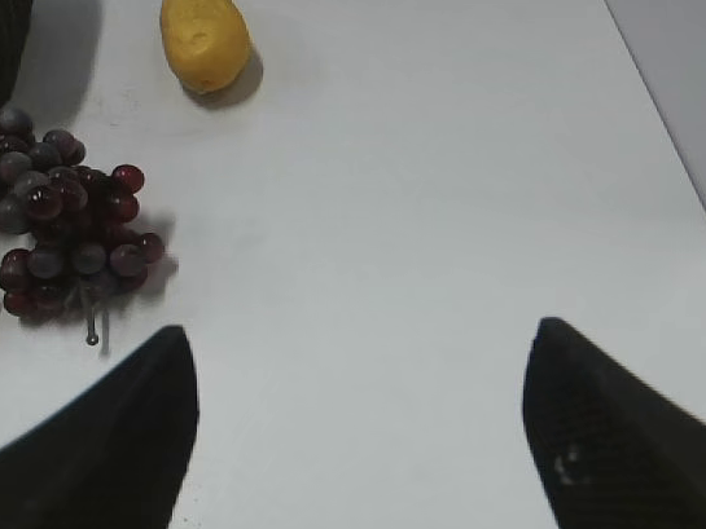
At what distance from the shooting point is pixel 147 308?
36.9cm

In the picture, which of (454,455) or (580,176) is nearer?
(454,455)

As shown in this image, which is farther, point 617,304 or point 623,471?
point 617,304

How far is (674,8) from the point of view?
45.2 centimetres

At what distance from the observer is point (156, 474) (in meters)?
0.101

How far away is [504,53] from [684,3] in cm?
13.0

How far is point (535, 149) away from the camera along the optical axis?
44.5 centimetres

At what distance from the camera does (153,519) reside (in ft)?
0.333

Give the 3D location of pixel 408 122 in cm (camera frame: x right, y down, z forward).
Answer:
(4.1, -10.4, 45.8)

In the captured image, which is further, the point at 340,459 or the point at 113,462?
the point at 340,459

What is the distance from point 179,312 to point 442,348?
151mm

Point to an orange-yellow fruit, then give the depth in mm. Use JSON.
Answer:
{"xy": [206, 31], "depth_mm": 420}

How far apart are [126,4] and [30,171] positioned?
0.246 metres

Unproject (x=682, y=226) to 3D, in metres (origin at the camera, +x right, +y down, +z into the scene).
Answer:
(0.213, -0.024, 0.408)

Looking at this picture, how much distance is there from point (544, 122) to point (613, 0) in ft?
0.518

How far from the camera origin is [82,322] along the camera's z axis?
1.195 feet

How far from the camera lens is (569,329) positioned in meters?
0.113

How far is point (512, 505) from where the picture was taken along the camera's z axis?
0.312 metres
